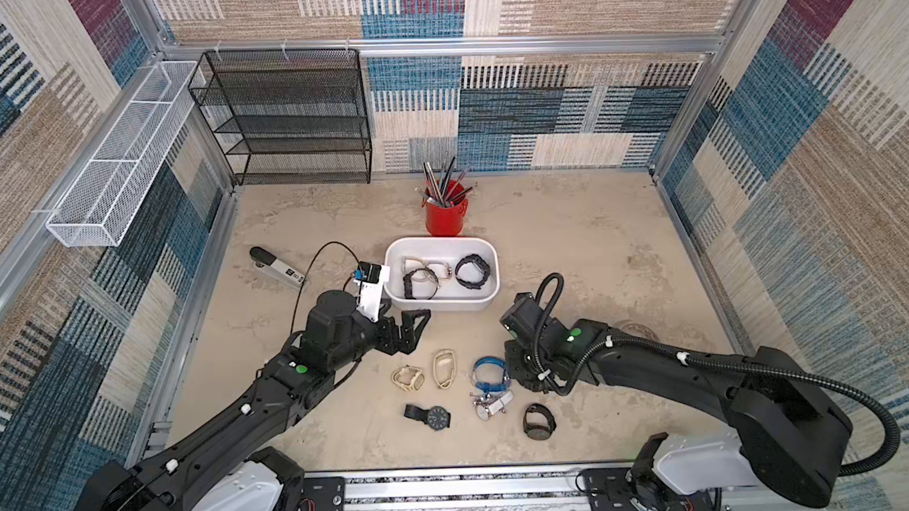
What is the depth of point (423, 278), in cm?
100.7
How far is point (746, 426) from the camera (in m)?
0.434
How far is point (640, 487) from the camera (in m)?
0.665
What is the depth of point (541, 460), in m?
0.792
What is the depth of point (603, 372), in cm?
58.5
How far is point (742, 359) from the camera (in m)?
0.481
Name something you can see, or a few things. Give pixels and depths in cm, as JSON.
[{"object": "black watch near box", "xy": [474, 258], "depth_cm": 100.4}, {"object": "beige strap watch near box", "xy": [447, 270], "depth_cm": 101.0}, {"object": "black chunky watch", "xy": [407, 283], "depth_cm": 96.2}, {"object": "silver metal watch", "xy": [486, 406], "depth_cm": 81.9}, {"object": "red metal pen bucket", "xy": [447, 218], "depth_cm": 109.6}, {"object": "dark brown round watch", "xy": [535, 431], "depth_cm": 79.4}]
